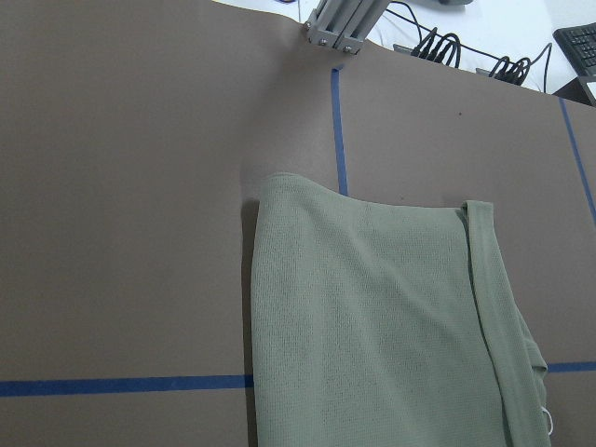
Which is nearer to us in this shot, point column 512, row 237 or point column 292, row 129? point column 292, row 129
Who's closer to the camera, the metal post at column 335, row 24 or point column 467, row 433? point column 467, row 433
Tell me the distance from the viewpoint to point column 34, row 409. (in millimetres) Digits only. 295
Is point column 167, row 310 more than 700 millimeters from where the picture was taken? no
